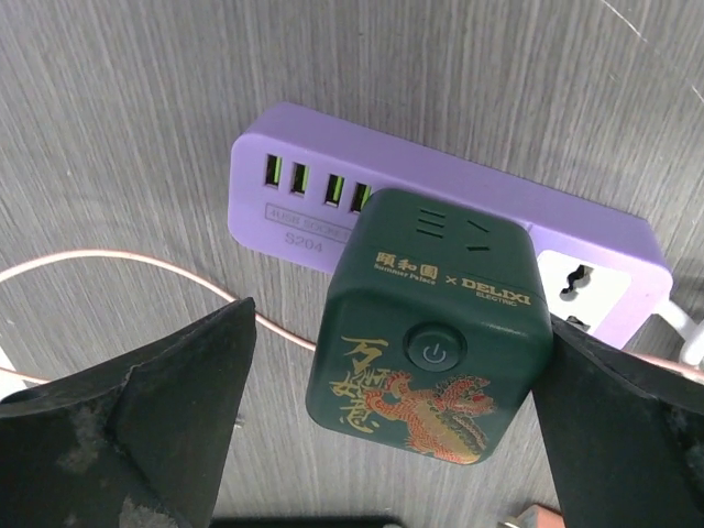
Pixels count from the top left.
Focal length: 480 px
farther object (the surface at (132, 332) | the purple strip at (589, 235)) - the surface at (132, 332)
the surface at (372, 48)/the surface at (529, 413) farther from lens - the surface at (529, 413)
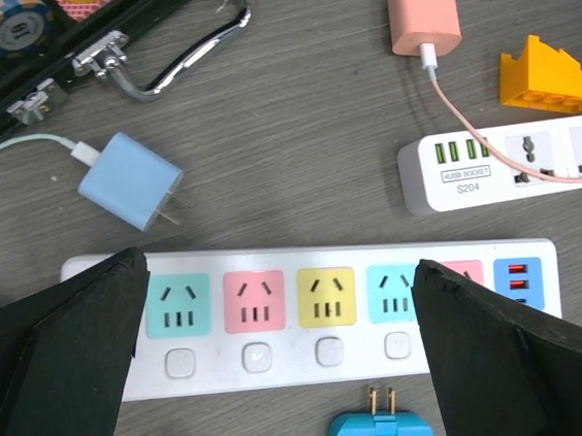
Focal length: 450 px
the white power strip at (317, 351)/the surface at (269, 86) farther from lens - the surface at (269, 86)
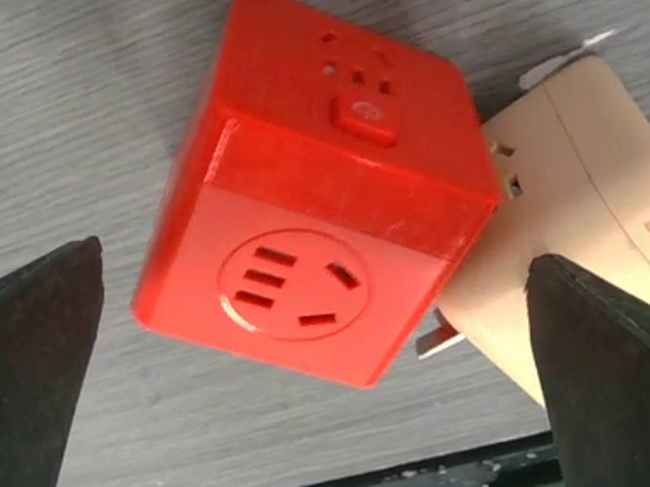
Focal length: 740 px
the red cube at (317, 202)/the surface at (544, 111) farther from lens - the surface at (544, 111)
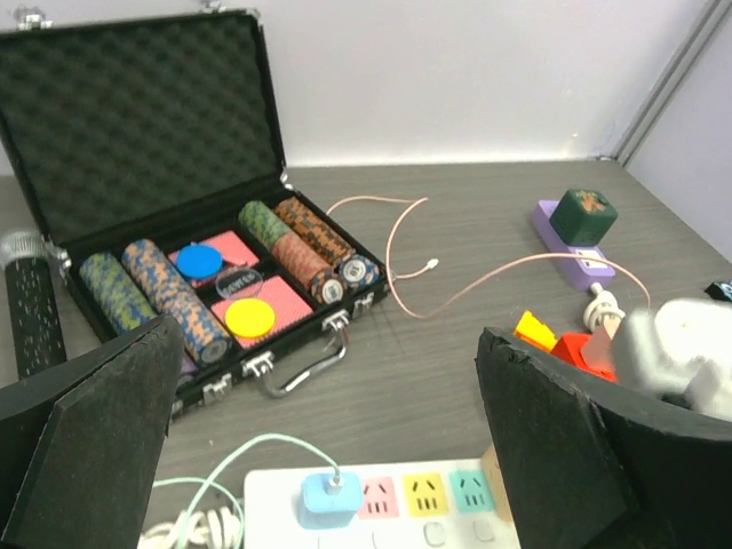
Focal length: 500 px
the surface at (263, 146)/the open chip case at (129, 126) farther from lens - the surface at (263, 146)
